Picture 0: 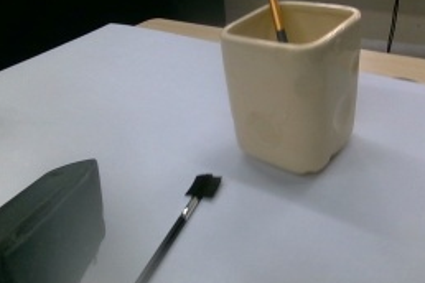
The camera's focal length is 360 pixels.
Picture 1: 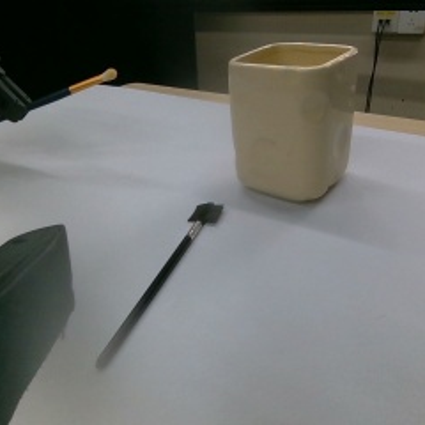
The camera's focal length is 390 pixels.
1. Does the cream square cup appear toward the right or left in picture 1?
right
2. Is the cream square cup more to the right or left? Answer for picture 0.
right
